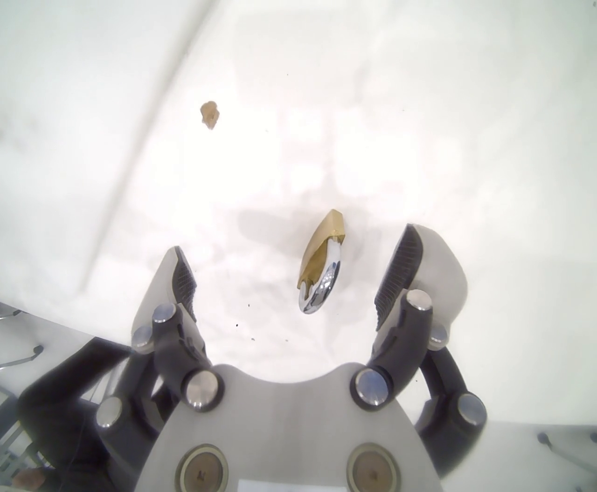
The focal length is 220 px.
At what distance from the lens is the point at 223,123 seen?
0.423 ft

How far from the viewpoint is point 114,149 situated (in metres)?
0.143

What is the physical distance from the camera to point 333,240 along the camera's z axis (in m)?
0.115

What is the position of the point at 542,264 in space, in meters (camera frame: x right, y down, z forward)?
(0.165, 0.020, 0.139)

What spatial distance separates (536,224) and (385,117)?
11.5 centimetres

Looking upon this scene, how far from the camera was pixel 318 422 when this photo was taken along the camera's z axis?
0.051m

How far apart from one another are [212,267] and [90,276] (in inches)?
5.05

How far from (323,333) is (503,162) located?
0.560ft

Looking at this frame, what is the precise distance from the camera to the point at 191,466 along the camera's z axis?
0.045 metres

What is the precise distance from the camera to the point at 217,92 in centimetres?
12.2

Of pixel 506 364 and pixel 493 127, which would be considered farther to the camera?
pixel 506 364

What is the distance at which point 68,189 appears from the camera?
0.524ft

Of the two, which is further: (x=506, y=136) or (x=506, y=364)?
(x=506, y=364)

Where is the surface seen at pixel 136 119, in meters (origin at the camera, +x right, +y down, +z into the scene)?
(-0.099, -0.071, 0.133)

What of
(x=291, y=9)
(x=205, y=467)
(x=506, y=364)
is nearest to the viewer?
(x=205, y=467)

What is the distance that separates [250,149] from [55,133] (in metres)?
0.141

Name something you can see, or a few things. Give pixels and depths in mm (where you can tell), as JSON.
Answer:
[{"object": "table", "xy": [420, 116], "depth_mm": 115}, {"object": "brown scrap", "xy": [210, 114], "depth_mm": 128}, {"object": "padlock", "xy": [321, 261]}]

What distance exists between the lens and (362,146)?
12.5cm
